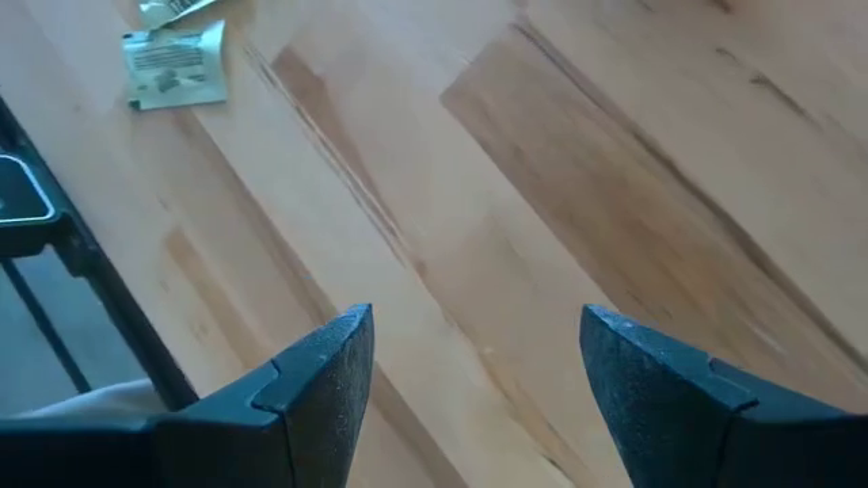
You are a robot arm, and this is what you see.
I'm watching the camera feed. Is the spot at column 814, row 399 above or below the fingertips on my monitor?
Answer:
Below
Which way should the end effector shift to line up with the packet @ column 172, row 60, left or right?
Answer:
Left
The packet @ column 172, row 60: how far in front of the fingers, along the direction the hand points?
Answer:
11.9 centimeters
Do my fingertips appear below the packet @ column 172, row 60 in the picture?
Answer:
Yes
